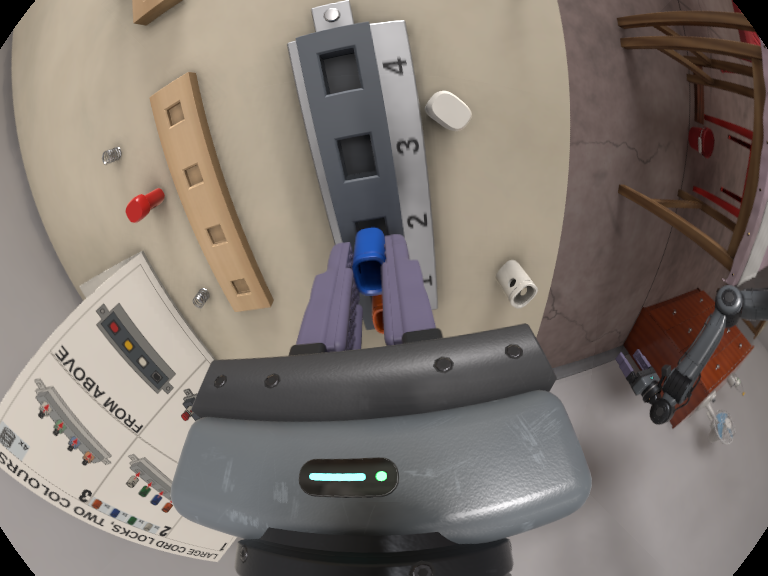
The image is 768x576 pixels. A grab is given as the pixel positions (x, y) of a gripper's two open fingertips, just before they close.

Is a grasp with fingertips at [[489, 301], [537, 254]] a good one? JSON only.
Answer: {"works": true}

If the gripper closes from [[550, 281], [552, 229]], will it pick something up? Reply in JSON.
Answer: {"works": false, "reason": "misses"}

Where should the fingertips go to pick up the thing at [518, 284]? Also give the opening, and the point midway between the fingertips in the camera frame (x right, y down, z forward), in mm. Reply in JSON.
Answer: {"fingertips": [[491, 295], [530, 256]], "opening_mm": 48, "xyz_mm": [107, -10, 212]}

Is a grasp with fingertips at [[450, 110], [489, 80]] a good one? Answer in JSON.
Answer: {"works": false, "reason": "finger_hits_object"}

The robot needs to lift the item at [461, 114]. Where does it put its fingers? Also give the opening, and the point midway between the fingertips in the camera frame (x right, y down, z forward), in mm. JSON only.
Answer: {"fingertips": [[419, 134], [460, 88]], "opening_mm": 40, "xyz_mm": [34, -108, 139]}

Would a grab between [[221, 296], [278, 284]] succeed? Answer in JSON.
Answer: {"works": false, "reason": "off_balance"}

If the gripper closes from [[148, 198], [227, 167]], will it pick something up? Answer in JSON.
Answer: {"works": false, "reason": "blocked"}

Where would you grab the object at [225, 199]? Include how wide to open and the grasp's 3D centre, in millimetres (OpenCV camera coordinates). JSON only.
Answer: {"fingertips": [[181, 214], [242, 191]], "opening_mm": 63, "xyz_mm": [-133, -64, 171]}

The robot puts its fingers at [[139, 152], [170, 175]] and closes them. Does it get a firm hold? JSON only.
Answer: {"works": false, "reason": "misses"}

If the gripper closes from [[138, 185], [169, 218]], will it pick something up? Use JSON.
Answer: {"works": true}

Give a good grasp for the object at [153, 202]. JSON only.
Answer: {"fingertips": [[145, 178], [163, 220]]}

